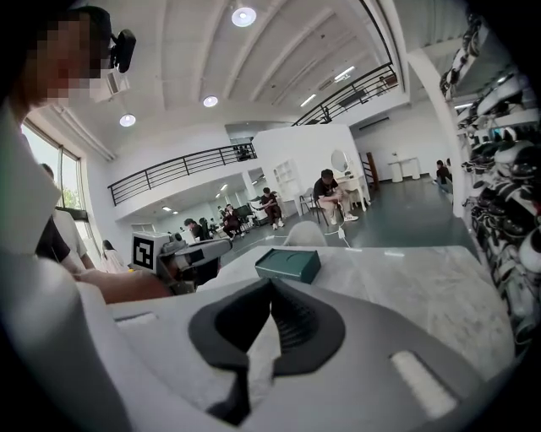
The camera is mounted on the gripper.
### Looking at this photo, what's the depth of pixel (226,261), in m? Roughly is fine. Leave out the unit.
2.94

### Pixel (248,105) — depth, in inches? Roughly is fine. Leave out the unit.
221

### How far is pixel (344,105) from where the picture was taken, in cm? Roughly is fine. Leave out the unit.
355

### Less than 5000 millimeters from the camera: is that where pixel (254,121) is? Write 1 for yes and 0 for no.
0

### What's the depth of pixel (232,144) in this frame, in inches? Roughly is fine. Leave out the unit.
227

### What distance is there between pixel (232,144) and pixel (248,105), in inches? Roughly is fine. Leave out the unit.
99

